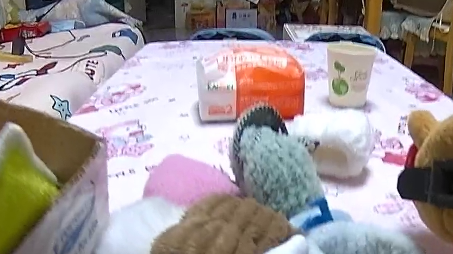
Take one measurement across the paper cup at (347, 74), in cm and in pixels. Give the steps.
Real size: about 5.2 cm
Endpoints: (328, 74), (371, 74)
Apparent size = 371 - 328 = 43 px
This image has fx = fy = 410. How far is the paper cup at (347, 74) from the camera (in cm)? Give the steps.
Depth = focal length * real size / apparent size = 410 * 5.2 / 43 = 49.6 cm
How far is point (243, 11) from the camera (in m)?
3.267
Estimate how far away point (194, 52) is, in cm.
73.9
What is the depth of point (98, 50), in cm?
111.9
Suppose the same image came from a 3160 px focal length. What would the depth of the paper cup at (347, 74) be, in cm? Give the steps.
Depth = focal length * real size / apparent size = 3160 * 5.2 / 43 = 382.1 cm
